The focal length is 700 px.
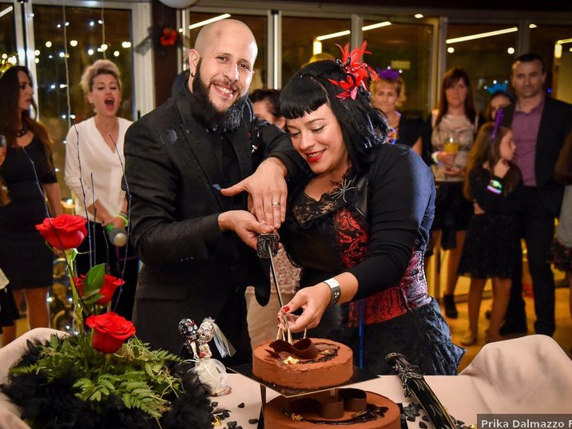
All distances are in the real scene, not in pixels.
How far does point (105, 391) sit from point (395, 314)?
3.03 ft

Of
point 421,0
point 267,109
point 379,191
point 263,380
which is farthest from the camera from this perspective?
point 421,0

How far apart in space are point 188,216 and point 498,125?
3.18m

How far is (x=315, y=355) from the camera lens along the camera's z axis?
54.2 inches

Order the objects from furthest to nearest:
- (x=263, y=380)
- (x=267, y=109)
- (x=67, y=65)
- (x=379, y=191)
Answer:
(x=67, y=65)
(x=267, y=109)
(x=379, y=191)
(x=263, y=380)

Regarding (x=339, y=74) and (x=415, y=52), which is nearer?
(x=339, y=74)

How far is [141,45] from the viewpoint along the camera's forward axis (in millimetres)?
4663

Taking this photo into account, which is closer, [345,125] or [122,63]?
[345,125]

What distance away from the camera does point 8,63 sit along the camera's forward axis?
421 centimetres

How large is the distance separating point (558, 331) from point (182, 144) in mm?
3942

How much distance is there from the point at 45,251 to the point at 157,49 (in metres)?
1.56

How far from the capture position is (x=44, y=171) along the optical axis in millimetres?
3994

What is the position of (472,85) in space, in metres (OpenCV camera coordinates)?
(1.63, -1.12, 6.15)

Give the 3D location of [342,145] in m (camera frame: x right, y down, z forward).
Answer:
(0.15, -0.19, 1.90)

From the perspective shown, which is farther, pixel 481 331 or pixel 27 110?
pixel 481 331

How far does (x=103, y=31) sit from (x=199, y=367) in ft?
11.5

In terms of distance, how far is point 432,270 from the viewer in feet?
19.9

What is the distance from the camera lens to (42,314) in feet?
13.3

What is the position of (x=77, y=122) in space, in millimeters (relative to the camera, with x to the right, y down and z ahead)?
(-1340, -589, 4446)

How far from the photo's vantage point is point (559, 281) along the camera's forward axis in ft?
21.2

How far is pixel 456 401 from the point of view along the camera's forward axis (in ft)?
5.00

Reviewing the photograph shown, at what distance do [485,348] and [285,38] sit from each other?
13.5 feet

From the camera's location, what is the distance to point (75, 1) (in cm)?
440
